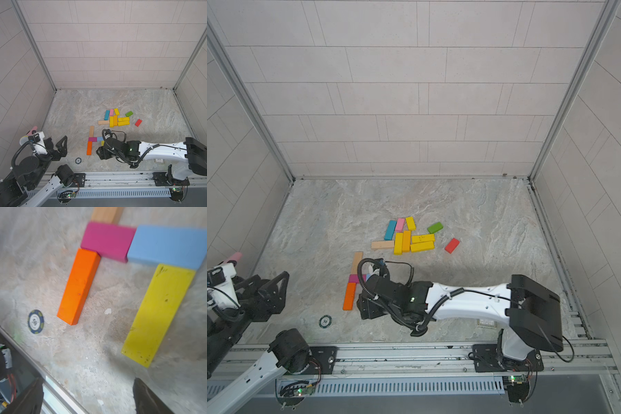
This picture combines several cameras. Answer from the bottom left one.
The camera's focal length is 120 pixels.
**Question:** Would a 4cm advance of the TCP along its approach vector fall short of the light blue block at pixel <168, 244>?
(A) Yes (B) No
**Answer:** A

**Question:** need to line up on the yellow block at pixel <157, 314>, how much each way
(A) left by 6.5cm; up by 4.1cm (B) right by 6.5cm; down by 4.1cm (C) right by 6.5cm; up by 4.1cm (D) left by 6.5cm; down by 4.1cm
**Answer:** C

**Question:** Would the hand remain short of the magenta block at pixel <107, 240> following a 6cm forward move along its axis?
(A) Yes (B) No
**Answer:** A

**Question:** Is the gap between the fingertips and the poker chip at pixel <35, 321> smaller than 6cm?
(A) No (B) Yes
**Answer:** A

**Question:** The gripper must shift which way to line up with the magenta block at pixel <107, 240>, left or right?
(A) left (B) right
**Answer:** B

**Question:** For the fingertips to meet the orange block at pixel <78, 285>, what sideways, vertical and forward/back shift is required?
(A) left by 1.1cm; up by 5.4cm; forward by 8.6cm (B) left by 1.1cm; down by 5.4cm; forward by 8.6cm
**Answer:** A

**Question:** You're trying to reach the light blue block at pixel <168, 244>. Move left or right?
(A) left (B) right
**Answer:** B

